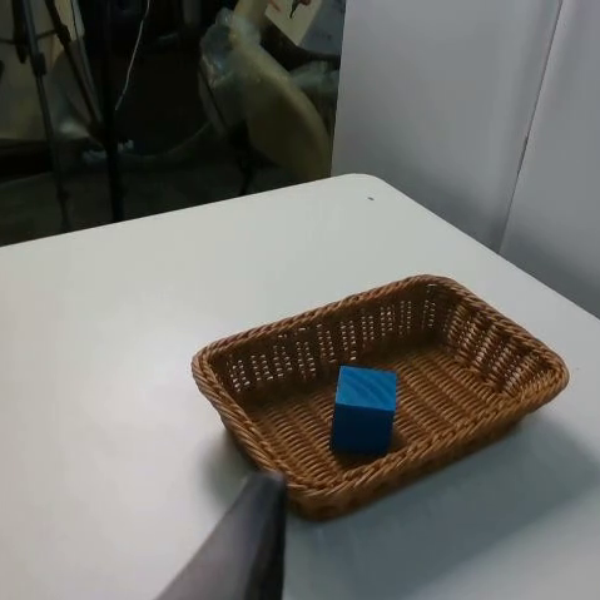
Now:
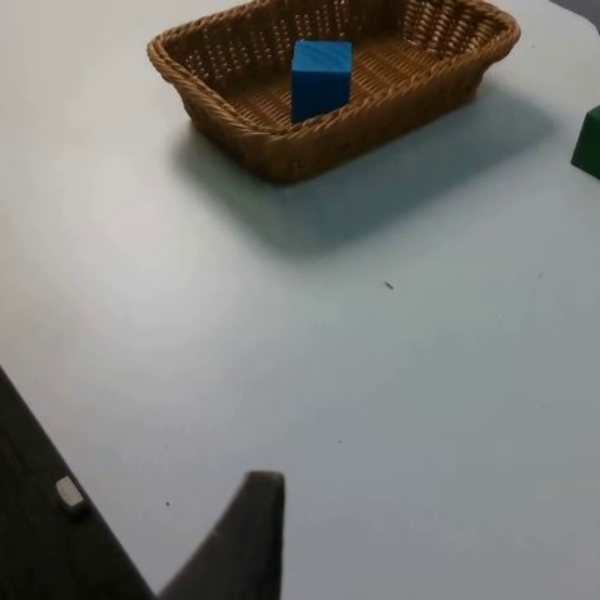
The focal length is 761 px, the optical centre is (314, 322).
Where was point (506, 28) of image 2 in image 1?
[554, 370]
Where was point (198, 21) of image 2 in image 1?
[246, 334]
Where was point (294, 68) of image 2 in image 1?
[339, 398]
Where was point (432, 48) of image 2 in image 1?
[476, 367]
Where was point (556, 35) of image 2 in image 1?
out of view
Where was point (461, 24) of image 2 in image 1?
[506, 352]
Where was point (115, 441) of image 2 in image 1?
out of view
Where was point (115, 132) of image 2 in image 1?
[147, 436]
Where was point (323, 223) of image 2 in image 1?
[354, 579]
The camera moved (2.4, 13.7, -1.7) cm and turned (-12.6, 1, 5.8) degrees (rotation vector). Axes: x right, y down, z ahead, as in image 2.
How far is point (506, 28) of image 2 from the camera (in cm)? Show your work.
Match in image 1: (554, 370)
Lens distortion: small
Without the rotation = (554, 370) rotated by (12.6, -1, -5.8) degrees = (538, 178)
Parallax in y = 178 - 28 = 150 px
Pixels from centre = 178 - 322 = -144 px
Depth = (focal length · move down - pixels from centre · move ahead) / parallax = (761 · 13.7 - (-144) · (-1.7)) / 150 = (10425.7 - 244.8) / 150 = 10180.9 / 150 = 67.9 cm
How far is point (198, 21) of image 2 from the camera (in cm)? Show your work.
Match in image 1: (246, 334)
Lens distortion: small
Without the rotation = (246, 334) rotated by (12.6, -1, -5.8) degrees = (224, 172)
Parallax in y = 172 - 21 = 151 px
Pixels from centre = 172 - 322 = -150 px
Depth = (focal length · move down - pixels from centre · move ahead) / parallax = (761 · 13.7 - (-150) · (-1.7)) / 151 = (10425.7 - 255) / 151 = 10170.7 / 151 = 67.4 cm
